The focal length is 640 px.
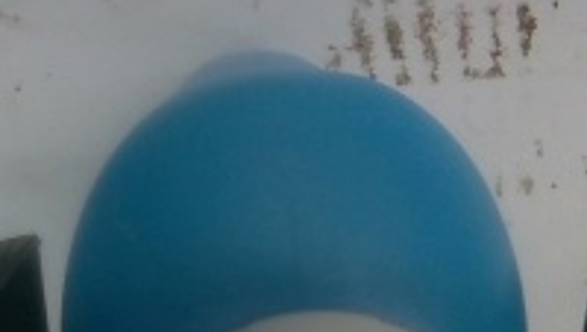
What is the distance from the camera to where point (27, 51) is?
213mm

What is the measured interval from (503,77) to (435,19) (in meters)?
0.032

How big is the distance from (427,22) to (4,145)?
151 millimetres

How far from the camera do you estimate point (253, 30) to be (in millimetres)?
219

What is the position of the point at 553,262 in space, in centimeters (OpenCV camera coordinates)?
(9.6, 3.7, 24.2)

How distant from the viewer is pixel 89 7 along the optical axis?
8.37 inches

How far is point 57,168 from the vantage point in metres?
0.220

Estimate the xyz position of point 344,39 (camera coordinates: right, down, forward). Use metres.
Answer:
(0.017, -0.042, 0.222)

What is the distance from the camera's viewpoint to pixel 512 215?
0.238m

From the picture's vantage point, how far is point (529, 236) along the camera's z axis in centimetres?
24.0

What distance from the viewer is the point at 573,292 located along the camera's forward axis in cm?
24.5

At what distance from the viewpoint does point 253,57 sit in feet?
0.721

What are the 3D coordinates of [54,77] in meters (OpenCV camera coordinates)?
(-0.082, -0.030, 0.215)

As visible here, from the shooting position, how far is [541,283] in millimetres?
243
